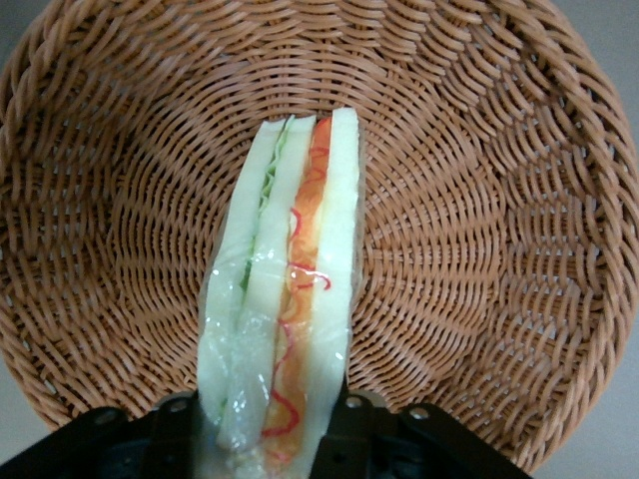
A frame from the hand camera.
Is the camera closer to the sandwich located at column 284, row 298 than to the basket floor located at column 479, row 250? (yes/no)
yes
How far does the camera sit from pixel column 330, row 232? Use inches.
5.4 inches
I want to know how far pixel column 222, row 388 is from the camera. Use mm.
117 millimeters
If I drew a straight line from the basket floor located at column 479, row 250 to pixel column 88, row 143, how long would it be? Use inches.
8.0 inches
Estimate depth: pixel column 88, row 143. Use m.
0.187 meters
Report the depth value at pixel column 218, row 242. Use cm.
14.4 centimeters
